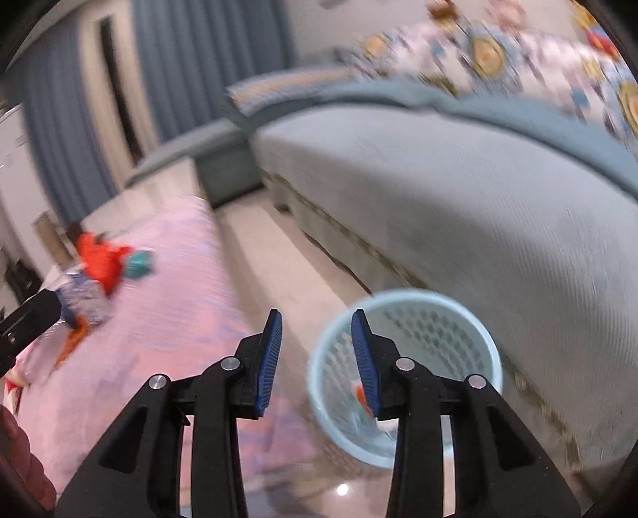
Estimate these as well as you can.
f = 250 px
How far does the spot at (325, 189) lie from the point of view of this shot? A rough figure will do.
62 cm
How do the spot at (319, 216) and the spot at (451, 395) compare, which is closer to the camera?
The spot at (451, 395)
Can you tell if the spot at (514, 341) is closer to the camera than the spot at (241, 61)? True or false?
True
